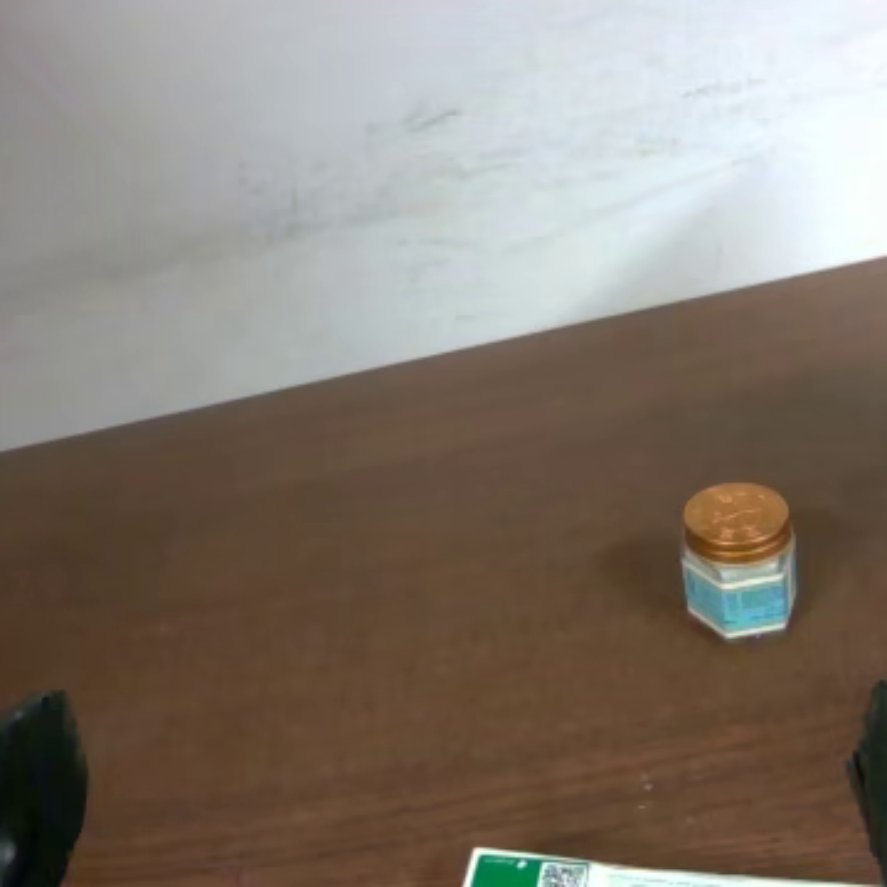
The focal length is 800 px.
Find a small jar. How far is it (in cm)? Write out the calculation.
Pixel: (740, 590)
Opposite edges: (739, 484), (739, 636)
Size in the image = 636 - 484 = 152 px
Real size ~ 6.0 cm
Depth = focal length * real size / size in the image = 800 * 6.0 / 152 = 31.6 cm
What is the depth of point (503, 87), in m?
0.539
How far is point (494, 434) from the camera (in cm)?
50.5
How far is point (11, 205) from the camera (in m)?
0.575
